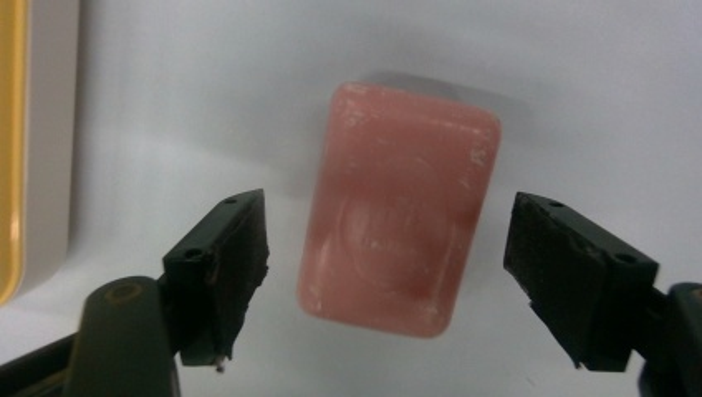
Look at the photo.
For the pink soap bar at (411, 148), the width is 5.0 centimetres.
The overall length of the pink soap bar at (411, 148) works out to 7.3 centimetres.
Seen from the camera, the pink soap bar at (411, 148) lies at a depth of 10.4 centimetres.
